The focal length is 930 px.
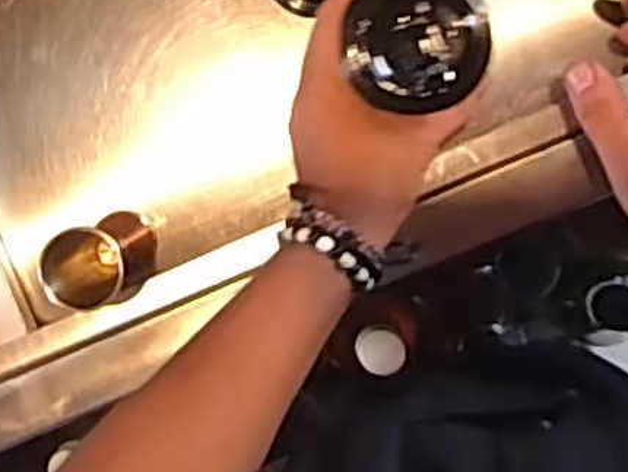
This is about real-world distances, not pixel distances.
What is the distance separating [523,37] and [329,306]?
0.223m

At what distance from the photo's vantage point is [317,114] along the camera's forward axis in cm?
50.5

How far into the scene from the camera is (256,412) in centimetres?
46.9

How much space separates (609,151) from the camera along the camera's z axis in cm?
48.3

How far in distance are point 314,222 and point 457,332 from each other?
0.246 meters

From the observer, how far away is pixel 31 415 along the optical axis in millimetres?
578

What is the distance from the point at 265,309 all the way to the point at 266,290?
1.2 centimetres

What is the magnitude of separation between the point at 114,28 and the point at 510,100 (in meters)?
0.254

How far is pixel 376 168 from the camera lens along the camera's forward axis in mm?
495

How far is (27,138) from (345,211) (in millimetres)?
236

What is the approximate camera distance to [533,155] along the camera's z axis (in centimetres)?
57.9

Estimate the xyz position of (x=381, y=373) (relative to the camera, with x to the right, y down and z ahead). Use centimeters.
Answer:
(4.1, 8.7, 61.7)

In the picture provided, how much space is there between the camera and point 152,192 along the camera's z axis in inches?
40.13

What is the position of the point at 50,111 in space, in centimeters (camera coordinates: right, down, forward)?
(-17.4, -8.2, 59.5)

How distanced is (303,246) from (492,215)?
14.3cm

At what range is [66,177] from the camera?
0.605 metres

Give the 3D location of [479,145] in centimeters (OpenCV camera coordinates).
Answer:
(9.8, -5.5, 58.3)

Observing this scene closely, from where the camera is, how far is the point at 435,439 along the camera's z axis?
16.23 inches
